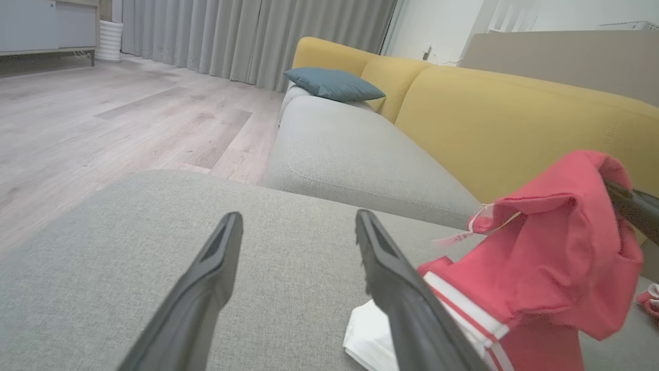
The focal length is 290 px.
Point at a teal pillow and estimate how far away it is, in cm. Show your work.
Pixel: (335, 85)
Endpoints: (284, 74), (384, 94)
Apparent size = √((384 - 284)² + (94 - 74)²) = 102 px
Real size ≈ 63.2 cm
Depth = focal length × real size / apparent size = 290 × 63.2 / 102 = 179.7 cm
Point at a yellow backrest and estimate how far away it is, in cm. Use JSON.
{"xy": [494, 122], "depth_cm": 84.5}
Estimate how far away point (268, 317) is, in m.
0.25
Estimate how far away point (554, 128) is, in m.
0.65
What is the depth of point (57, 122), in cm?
134.3
